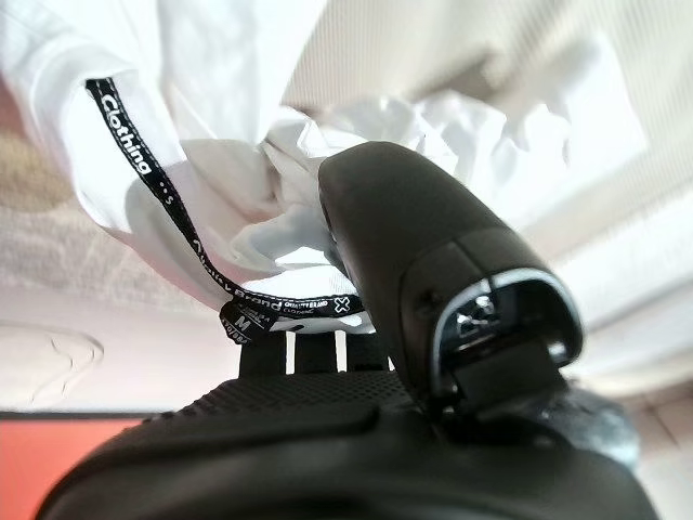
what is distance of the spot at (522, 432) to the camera Approximately 4.9 centimetres.
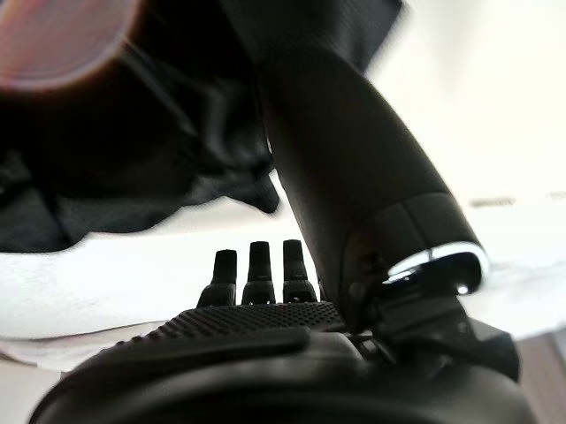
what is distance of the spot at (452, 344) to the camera Approximately 4.9 centimetres.
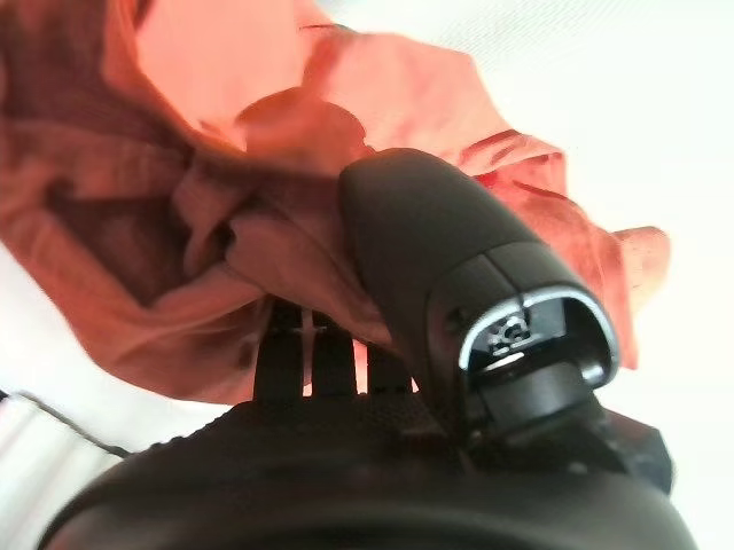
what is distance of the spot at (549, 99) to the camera Approximately 18.1 centimetres.
